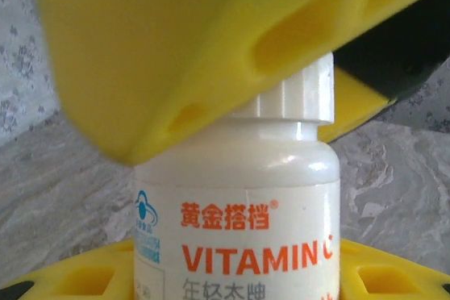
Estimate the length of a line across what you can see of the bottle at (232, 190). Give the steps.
True size ~ 3.9 cm
Opposite edges: (135, 191), (339, 189)
Size in the image = sqrt((339 - 135)**2 + (191 - 189)**2) = 204 px
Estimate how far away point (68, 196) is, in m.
0.383
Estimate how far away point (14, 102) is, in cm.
47.8
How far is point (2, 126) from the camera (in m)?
0.467
